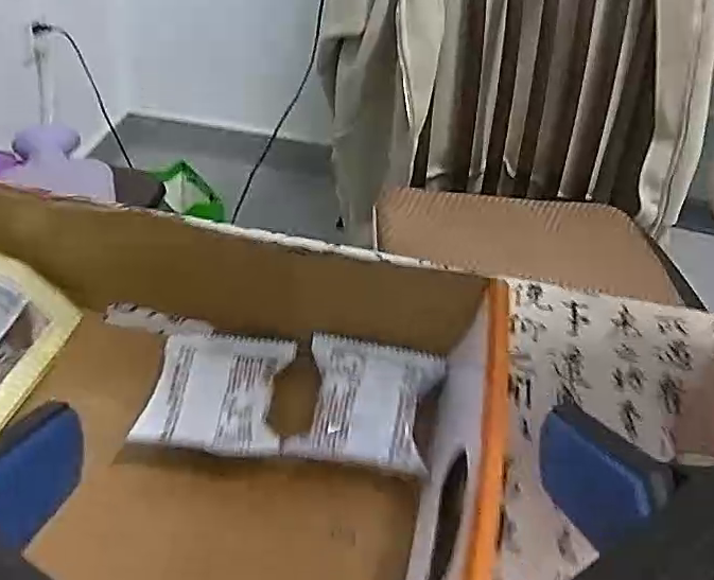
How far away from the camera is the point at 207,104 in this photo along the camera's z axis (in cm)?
176.6

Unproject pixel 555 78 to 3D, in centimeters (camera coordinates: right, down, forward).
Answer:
(28.0, -29.1, 105.2)

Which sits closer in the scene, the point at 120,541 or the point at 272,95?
the point at 120,541

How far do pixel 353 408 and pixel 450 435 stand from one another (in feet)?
0.136

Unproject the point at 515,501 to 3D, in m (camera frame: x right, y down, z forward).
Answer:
(0.069, 0.092, 0.329)

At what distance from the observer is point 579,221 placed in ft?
3.448

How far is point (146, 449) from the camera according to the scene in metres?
0.328

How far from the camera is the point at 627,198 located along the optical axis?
113.7 centimetres

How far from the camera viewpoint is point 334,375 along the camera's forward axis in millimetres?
342

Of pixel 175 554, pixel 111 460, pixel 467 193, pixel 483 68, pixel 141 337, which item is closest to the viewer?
pixel 175 554

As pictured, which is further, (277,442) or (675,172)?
(675,172)

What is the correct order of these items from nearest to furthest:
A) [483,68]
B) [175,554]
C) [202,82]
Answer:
1. [175,554]
2. [483,68]
3. [202,82]

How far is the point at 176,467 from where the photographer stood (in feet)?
1.056

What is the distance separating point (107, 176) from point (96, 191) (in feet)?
0.119

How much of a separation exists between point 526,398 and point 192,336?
0.541ft

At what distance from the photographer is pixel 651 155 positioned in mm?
1092

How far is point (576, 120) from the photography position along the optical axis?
108.1 centimetres

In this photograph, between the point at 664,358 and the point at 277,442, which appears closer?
the point at 277,442

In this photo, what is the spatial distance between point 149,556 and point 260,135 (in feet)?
5.220

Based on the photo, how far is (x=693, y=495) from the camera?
8.4cm

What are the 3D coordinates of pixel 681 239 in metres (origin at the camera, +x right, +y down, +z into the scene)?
(0.778, -0.111, 1.777)

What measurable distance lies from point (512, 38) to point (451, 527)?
885 mm

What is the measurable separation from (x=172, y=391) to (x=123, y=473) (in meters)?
0.042
